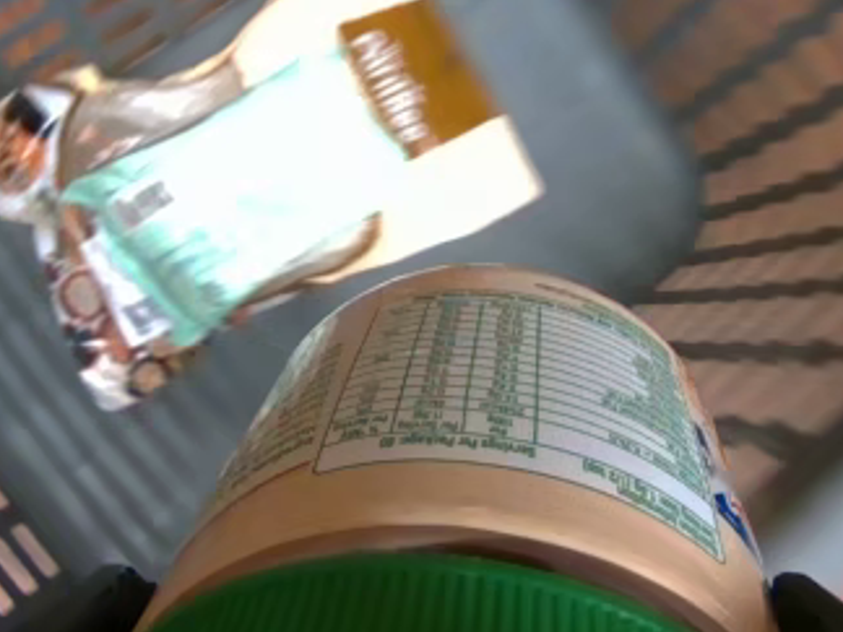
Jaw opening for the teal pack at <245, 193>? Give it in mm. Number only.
69
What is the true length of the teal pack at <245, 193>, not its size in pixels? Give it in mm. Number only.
124
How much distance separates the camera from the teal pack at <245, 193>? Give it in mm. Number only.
351
